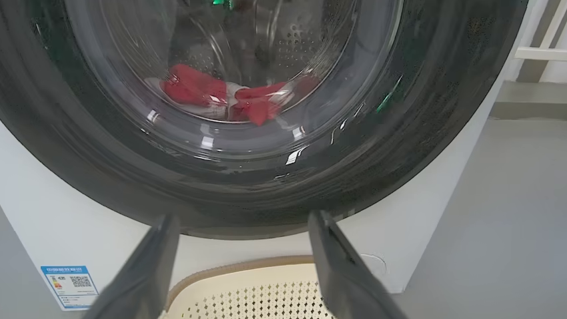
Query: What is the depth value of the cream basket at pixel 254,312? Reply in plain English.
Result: Its depth is about 475 mm.
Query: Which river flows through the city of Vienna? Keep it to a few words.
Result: The Danube.
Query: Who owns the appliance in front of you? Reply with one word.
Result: Unknown
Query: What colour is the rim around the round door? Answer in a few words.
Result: Dark grey or black.
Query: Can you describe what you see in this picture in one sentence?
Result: A front-loading washing machine with red and white laundry visible through its round door, and a cream basket with holes sits below it, between my gripper's fingers.
